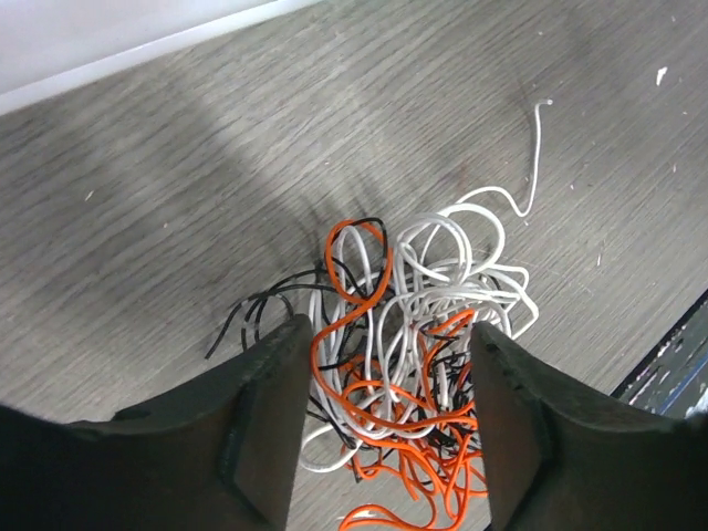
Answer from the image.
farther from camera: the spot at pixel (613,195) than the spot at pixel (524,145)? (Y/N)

Y.

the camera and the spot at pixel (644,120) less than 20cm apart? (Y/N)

N.

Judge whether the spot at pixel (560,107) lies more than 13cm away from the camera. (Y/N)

Y.

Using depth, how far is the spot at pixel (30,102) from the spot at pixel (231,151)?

6.0cm.

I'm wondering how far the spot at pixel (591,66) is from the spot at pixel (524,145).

5.3cm.

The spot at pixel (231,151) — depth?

15.9cm.

